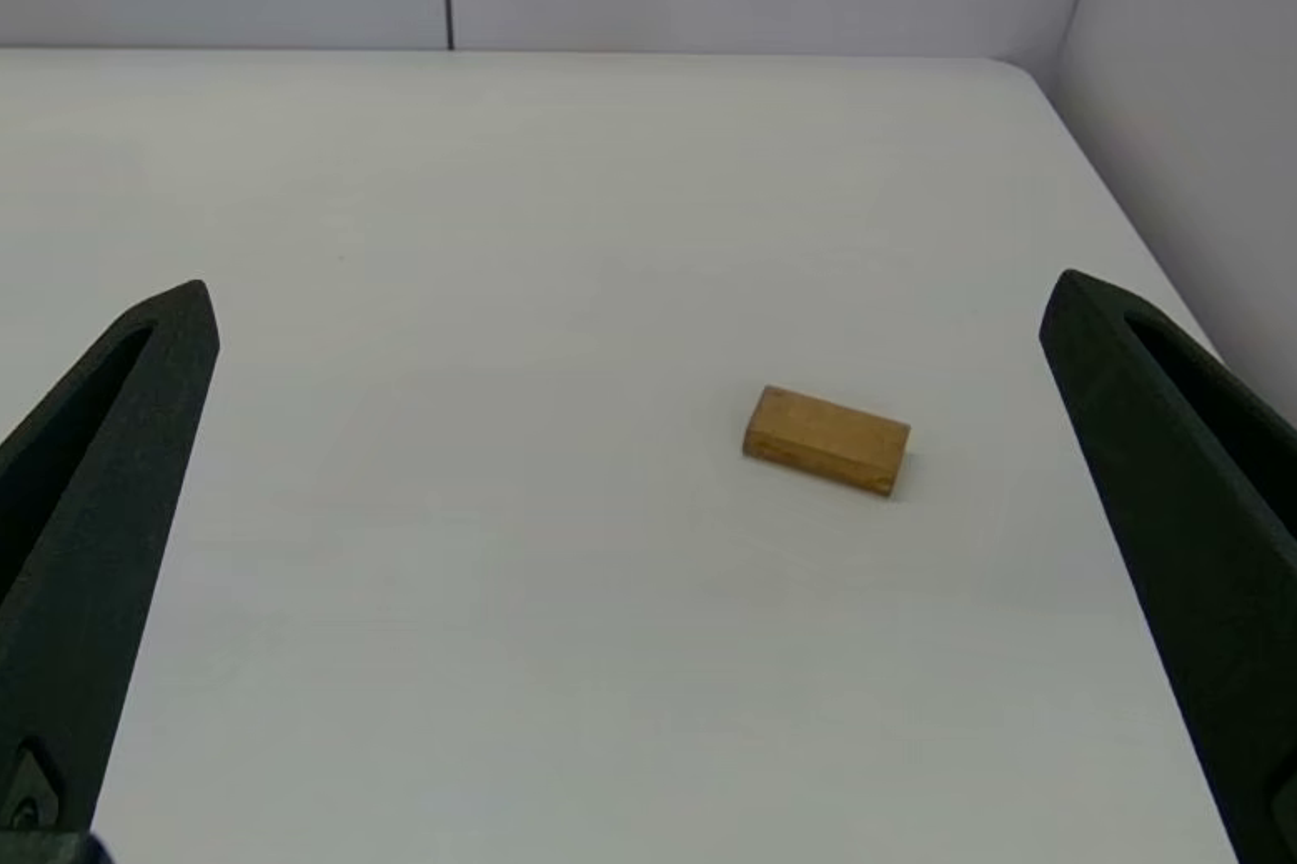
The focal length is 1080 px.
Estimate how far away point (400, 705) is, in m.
0.344
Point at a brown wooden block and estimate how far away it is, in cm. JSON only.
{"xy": [824, 438], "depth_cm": 41.5}
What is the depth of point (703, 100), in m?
0.665
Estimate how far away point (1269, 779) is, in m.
0.085
